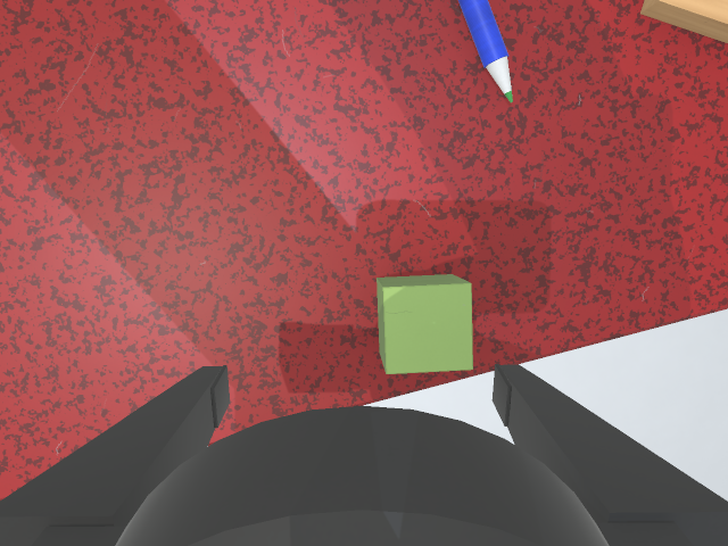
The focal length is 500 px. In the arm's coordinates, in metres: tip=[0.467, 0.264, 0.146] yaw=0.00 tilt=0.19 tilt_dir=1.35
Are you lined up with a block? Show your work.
Block: at (424, 323)
Spot straight below the gripper: (356, 344)
Error right in the image ≈ 0.023 m
Error up in the image ≈ 0.015 m
Image right, in the arm's axes = (cos(yaw), sin(yaw)) = (cos(0.00), sin(0.00)) = (1.000, 0.000)
Image up, in the arm's axes = (-sin(yaw), cos(yaw)) = (0.000, 1.000)
Move = error right × image right + error up × image up = 0.023 × (1.000, 0.000) + 0.015 × (0.000, 1.000) = (0.023, 0.015) m
Goal = tip + move = (0.467, 0.264) + (0.023, 0.015) = (0.490, 0.279) m
Length of the move = √(0.023² + 0.015²) = 0.027 m
Lined up (within 0.02 m)? 0.027 ≥ 0.02, so no
